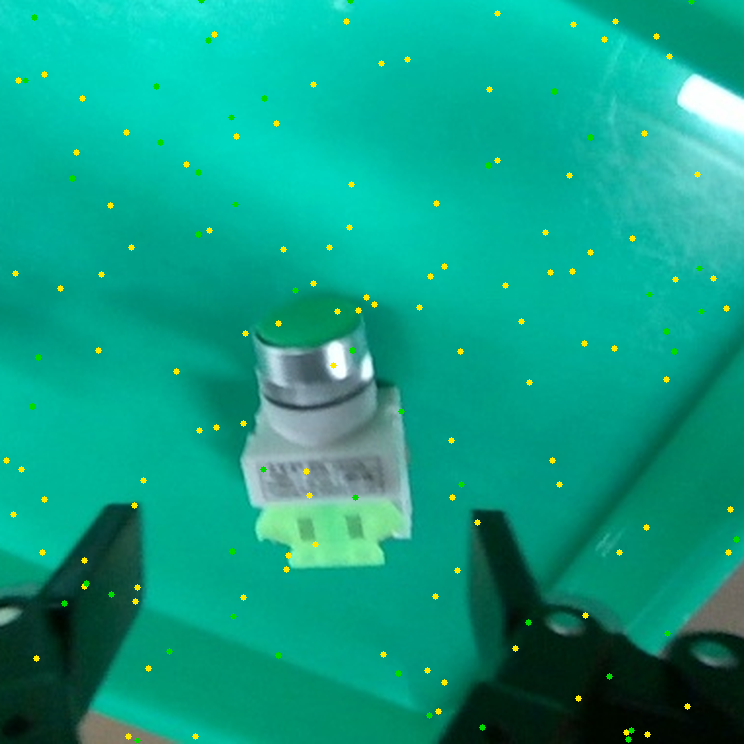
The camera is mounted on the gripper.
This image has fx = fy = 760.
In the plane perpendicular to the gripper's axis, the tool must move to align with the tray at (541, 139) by 0.054 metres to the right and 0.094 metres up.
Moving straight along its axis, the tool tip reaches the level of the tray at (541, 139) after 0.018 metres.
